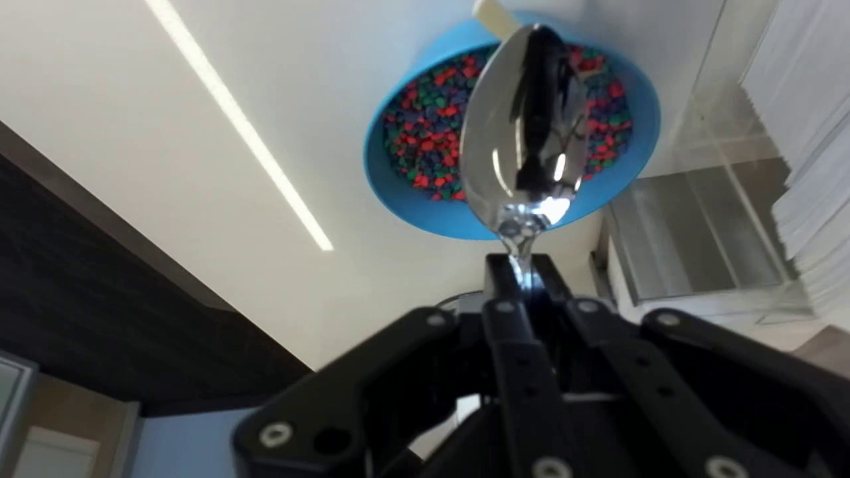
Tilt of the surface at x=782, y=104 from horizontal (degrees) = 86
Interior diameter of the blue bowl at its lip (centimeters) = 16.4
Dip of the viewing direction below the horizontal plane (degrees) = 33
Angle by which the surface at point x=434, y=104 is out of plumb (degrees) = 67
